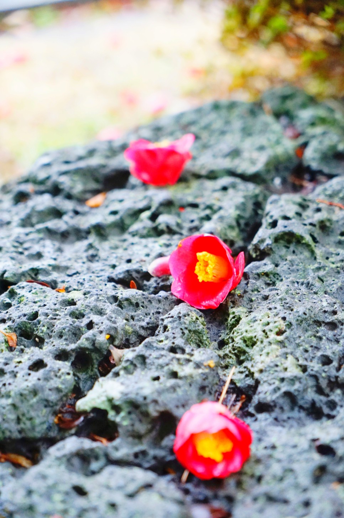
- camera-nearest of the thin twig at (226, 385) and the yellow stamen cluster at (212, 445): the yellow stamen cluster
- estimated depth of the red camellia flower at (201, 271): 42.9 cm
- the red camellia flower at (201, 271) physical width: 5.1 cm
